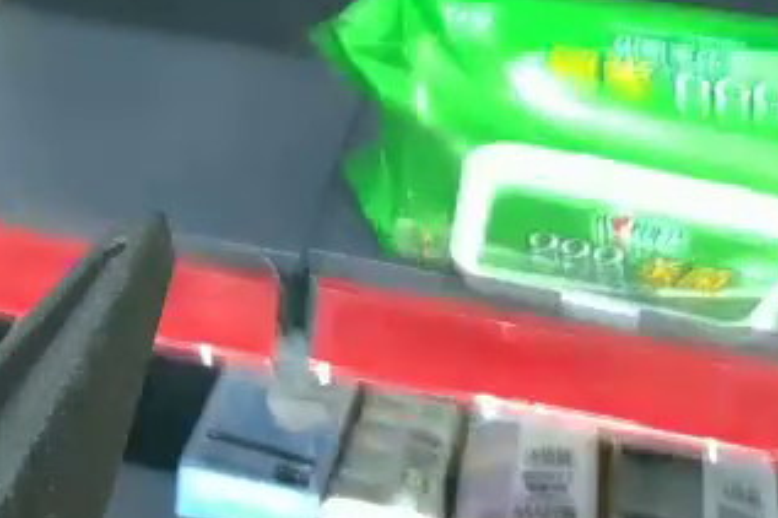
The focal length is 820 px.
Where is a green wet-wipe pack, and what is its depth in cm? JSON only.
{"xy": [604, 153], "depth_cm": 24.0}
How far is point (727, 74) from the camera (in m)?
0.255
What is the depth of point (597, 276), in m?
0.280
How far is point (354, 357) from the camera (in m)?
0.321
